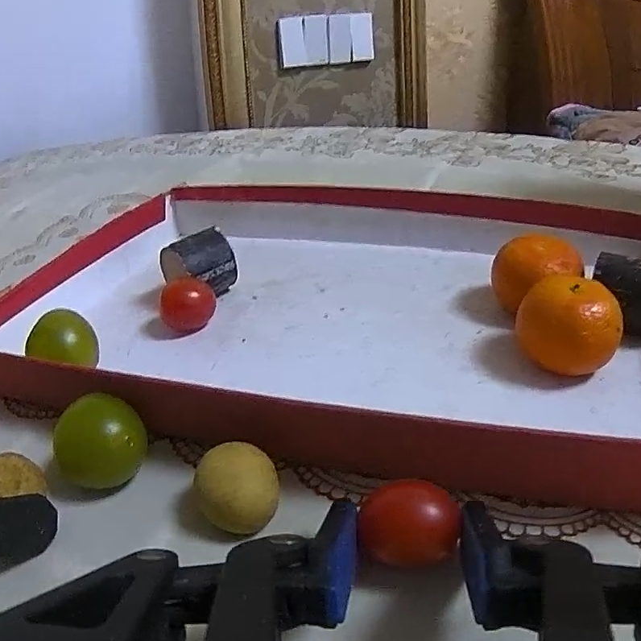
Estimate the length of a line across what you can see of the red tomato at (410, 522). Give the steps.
True size ≈ 2.1 cm
Endpoints: (410, 479), (410, 567)
Size in the image = 567 - 479 = 88 px
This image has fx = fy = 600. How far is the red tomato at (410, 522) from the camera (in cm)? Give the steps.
Distance from the camera = focal length × true size / size in the image = 600 × 2.1 / 88 = 14.3 cm
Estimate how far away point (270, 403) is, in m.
0.177
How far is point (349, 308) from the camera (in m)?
0.285
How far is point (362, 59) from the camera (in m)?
0.965
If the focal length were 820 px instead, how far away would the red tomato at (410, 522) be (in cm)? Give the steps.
Distance from the camera = focal length × true size / size in the image = 820 × 2.1 / 88 = 19.6 cm
